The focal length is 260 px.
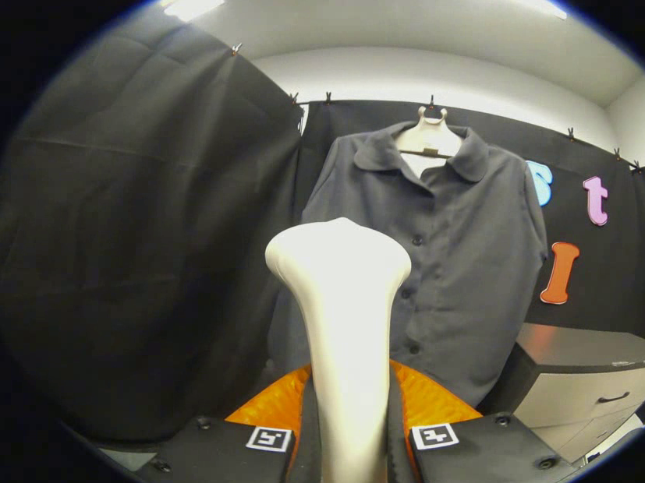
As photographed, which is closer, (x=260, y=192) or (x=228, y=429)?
(x=228, y=429)

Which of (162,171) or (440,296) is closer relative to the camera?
(440,296)

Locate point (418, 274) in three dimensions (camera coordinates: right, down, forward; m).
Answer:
(0.150, 0.059, 0.377)

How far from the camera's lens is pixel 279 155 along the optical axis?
4.057 feet

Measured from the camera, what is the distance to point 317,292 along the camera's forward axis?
0.122 m

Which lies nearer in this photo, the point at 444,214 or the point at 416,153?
the point at 444,214

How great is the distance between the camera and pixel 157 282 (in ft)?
2.094

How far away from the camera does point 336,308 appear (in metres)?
0.116

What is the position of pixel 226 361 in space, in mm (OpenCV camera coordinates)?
(-443, 588, 957)

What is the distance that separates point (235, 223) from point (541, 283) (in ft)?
4.325

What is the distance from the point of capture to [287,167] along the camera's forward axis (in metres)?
1.323

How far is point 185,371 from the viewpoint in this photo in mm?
733

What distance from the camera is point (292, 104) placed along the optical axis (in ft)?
4.343

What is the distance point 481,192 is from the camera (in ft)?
1.224

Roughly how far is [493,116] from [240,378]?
204.2cm

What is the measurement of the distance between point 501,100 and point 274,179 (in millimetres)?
1847

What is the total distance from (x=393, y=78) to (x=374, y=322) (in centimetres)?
231.3

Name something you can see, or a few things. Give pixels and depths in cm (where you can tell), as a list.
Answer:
- pale hanger [430,135]
- low cabinet [589,386]
- dark grey button-up shirt [466,264]: 35.9 cm
- white garment steamer [345,335]: 10.8 cm
